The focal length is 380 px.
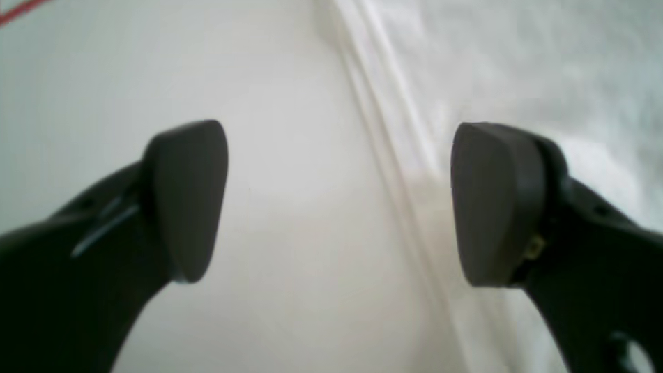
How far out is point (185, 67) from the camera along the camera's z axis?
0.27m

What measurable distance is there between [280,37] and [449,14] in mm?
105

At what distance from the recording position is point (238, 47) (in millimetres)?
252

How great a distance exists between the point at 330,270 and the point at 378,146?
0.245 ft

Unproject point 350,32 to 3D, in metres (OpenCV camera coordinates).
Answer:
(0.012, -0.093, 0.226)

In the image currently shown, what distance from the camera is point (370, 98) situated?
21.6 cm

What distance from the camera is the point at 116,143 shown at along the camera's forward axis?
0.911 feet

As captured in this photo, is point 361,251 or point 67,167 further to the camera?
point 67,167

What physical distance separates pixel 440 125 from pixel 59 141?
0.931 ft

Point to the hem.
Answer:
(379,114)

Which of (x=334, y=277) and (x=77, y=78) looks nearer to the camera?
(x=334, y=277)

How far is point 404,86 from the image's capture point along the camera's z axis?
0.21 meters

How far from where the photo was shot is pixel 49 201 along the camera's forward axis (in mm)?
292

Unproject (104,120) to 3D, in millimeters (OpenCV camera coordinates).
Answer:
(-168, -49, 285)

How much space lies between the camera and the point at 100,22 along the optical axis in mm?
298

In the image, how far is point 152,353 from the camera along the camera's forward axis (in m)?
0.24

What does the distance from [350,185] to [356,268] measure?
0.152 ft
